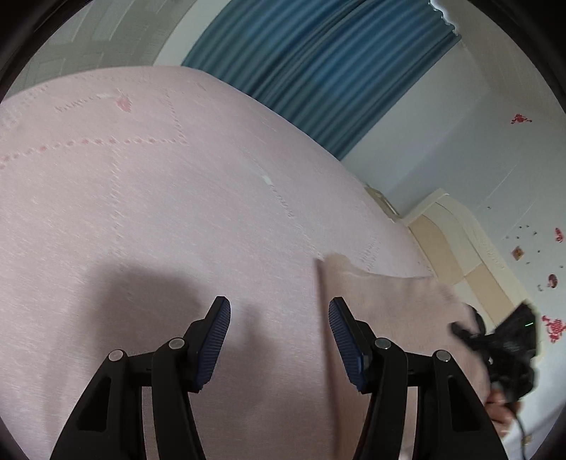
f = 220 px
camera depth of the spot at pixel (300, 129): 199.8 centimeters
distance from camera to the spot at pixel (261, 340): 20.7 centimeters
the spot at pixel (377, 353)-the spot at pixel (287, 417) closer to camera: the spot at pixel (377, 353)
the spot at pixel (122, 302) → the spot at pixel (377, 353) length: 19.2 centimeters
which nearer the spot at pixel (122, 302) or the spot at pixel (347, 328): the spot at pixel (347, 328)
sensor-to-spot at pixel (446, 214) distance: 151.3 centimeters
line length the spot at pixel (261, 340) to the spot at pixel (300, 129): 220.9 centimeters
